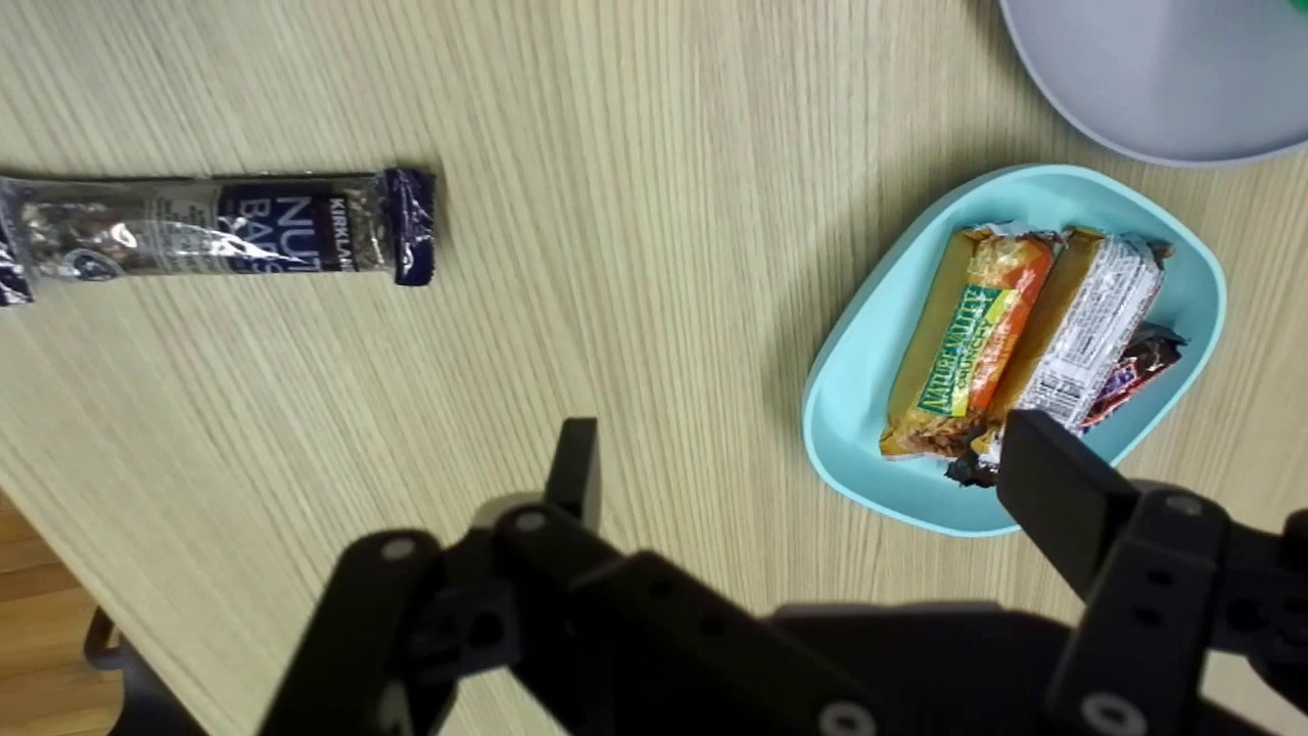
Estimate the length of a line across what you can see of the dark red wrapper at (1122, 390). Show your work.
Real size ≈ 5.7 cm
Endpoints: (1096, 425), (1170, 330)
Apparent size = √((1170 - 1096)² + (425 - 330)²) = 120 px
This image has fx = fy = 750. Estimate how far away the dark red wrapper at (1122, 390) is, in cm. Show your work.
Distance = focal length · real size / apparent size = 750 · 5.7 / 120 = 35.6 cm
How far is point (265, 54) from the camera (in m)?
0.264
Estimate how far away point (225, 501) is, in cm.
35.5
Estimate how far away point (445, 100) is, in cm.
28.1
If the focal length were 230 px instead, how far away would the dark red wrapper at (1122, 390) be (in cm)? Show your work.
Distance = focal length · real size / apparent size = 230 · 5.7 / 120 = 10.9 cm
